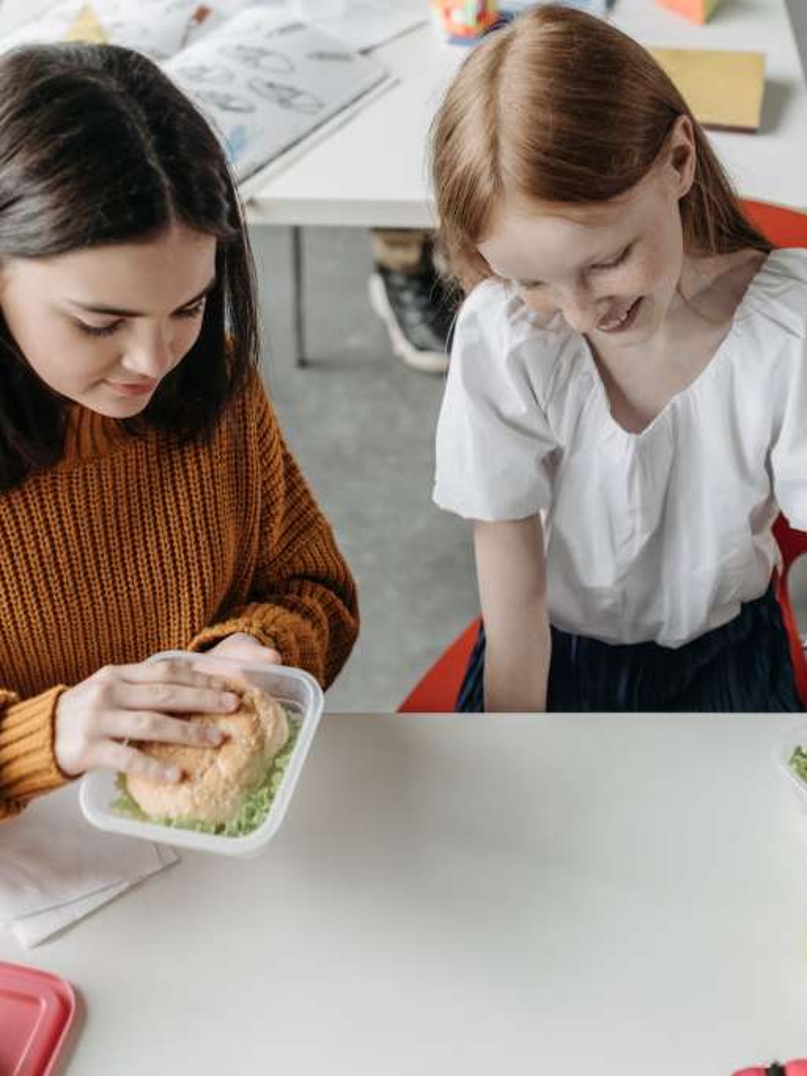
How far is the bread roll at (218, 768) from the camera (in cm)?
100.2
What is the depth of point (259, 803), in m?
1.028
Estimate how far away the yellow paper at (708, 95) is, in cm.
194.1
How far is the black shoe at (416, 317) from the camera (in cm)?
278.5
